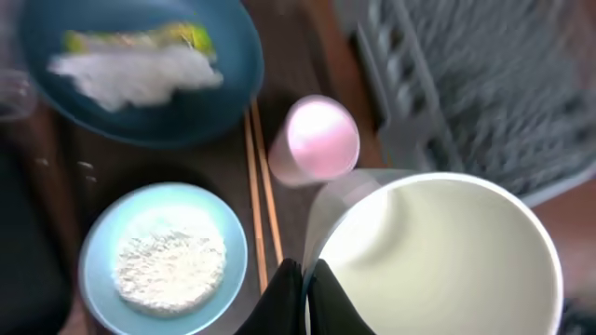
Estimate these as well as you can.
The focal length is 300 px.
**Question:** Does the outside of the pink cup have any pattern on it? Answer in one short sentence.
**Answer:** No, it looks plain pink with no visible pattern.

**Question:** depth from camera for the spot at pixel (x=392, y=135)
**Answer:** 394 millimeters

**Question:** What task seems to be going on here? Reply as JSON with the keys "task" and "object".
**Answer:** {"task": "picking up or moving a cup", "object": "white cup"}

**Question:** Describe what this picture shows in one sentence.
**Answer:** A blurry view down onto a dark tabletop shows a large white cup close to the camera by a dark gripper tip, with a pink cup, a pair of thin sticks like chopsticks, blue dishes with things in them, and a grey object like a laptop behind.

